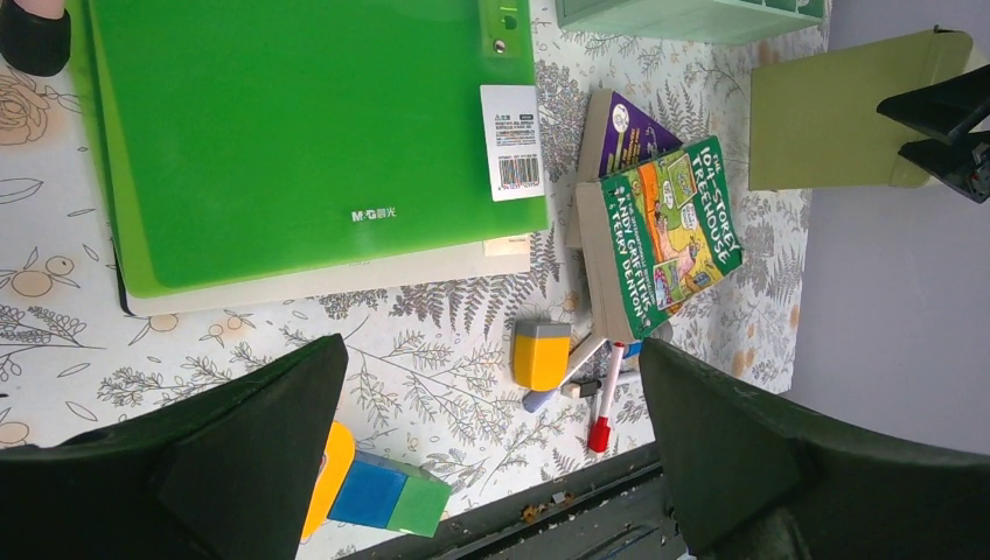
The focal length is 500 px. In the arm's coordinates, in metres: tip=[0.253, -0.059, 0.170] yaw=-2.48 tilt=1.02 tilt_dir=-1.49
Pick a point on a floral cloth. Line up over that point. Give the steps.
Floral cloth: at (97, 364)
Where the gripper would land: (291, 302)
Gap right in the image ≈ -0.084 m
Gap up in the image ≈ -0.021 m
Image right, in the arm's axes = (cos(yaw), sin(yaw)) = (cos(-2.48), sin(-2.48)) = (-0.789, -0.614)
Image up, in the arm's axes = (-sin(yaw), cos(yaw)) = (0.614, -0.789)
Move = gap right * image right + gap up * image up = -0.084 * (-0.789, -0.614) + (-0.021) * (0.614, -0.789) = (0.053, 0.068) m
Goal = tip + move = (0.253, -0.059) + (0.053, 0.068) = (0.306, 0.009) m
Length of the move = sqrt(0.053^2 + 0.068^2) = 0.086 m
Already lined up (within 0.02 m)? 0.086 >= 0.02, so no
